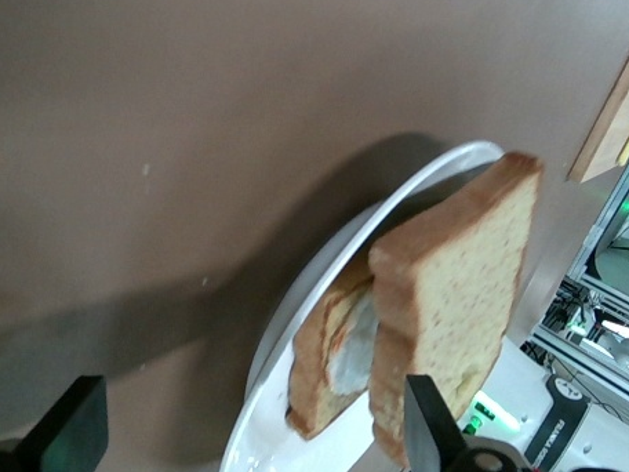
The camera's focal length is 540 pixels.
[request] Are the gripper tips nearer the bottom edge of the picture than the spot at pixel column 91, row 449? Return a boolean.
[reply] false
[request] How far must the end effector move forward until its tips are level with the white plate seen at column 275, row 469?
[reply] 103 millimeters
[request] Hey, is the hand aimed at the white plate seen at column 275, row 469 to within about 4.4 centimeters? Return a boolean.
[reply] false
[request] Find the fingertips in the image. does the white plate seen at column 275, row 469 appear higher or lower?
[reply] lower
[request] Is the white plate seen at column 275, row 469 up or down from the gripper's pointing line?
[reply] down
